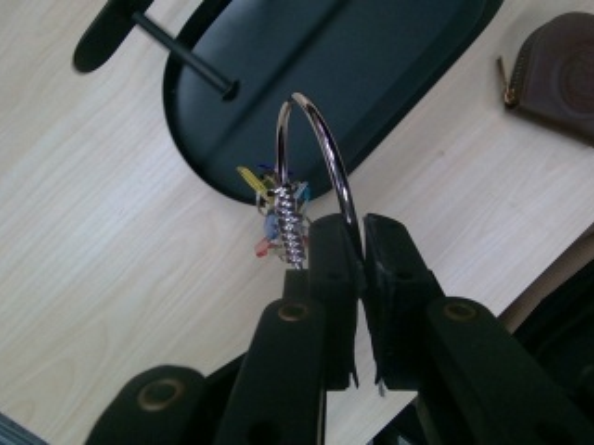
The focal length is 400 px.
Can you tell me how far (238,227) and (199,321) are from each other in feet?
0.28

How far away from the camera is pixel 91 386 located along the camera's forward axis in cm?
33.9

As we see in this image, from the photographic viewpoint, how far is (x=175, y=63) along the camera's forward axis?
11.69 inches

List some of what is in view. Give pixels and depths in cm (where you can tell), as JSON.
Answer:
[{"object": "ring", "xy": [316, 152]}, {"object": "pouch", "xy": [587, 75], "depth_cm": 30.1}, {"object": "beaded chain", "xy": [292, 223]}]

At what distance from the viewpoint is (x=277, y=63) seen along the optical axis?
0.30m

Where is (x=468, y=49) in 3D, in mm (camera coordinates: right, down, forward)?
(138, -139, 315)

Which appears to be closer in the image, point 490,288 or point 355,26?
point 355,26

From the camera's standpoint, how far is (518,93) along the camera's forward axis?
0.998 feet

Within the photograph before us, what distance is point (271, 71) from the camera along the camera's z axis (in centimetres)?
30.4

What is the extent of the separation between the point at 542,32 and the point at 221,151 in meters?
0.26

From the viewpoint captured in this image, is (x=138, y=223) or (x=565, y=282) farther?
(x=565, y=282)

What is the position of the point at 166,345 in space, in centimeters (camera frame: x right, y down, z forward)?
(-10.8, 10.3, 33.9)

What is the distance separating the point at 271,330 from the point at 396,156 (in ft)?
0.93

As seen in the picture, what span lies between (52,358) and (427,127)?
359 mm

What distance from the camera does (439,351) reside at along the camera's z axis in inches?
2.56

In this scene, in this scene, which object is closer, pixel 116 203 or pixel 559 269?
pixel 116 203

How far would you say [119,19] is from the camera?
0.13 metres

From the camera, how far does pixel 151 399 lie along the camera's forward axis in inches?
2.21
